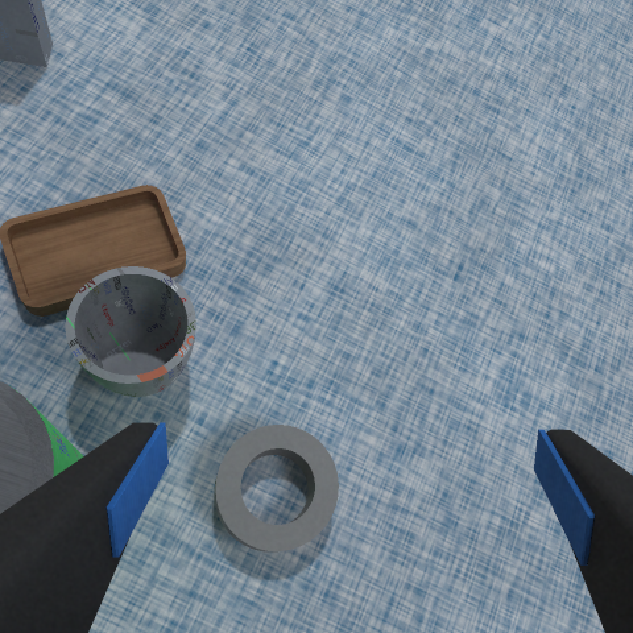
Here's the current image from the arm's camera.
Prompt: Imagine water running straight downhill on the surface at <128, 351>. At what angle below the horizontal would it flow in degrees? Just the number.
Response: 0

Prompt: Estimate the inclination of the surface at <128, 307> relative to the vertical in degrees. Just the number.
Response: 10

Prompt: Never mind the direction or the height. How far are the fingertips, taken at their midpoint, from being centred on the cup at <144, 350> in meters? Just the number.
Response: 0.09

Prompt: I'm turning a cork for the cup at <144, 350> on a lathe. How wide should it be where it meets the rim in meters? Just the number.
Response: 0.04

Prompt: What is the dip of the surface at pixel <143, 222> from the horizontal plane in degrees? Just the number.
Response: 0

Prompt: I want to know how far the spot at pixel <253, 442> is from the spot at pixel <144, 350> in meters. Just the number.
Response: 0.07

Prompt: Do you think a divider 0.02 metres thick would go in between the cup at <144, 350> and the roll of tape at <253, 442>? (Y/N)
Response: Y

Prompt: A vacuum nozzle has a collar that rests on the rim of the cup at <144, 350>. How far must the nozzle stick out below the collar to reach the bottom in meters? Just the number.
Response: 0.04

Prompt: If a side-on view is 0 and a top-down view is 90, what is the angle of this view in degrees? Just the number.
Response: 67

